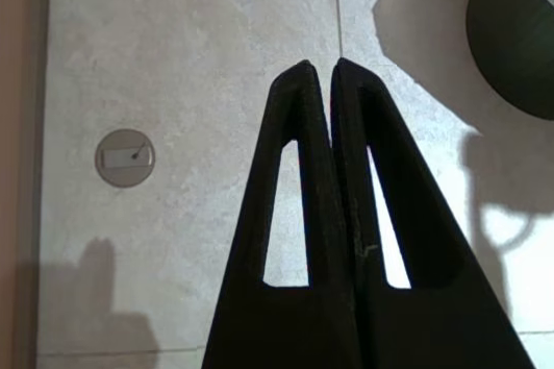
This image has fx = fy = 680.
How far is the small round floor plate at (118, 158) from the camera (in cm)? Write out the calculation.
Real span: about 5.7 cm
Edge pixels: (95, 158), (154, 158)
Apparent span = 154 - 95 = 59 px
Distance = focal length * real span / apparent span = 680 * 5.7 / 59 = 65.7 cm
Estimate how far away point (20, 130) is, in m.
0.629
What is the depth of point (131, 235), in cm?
65.0
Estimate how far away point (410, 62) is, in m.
0.701
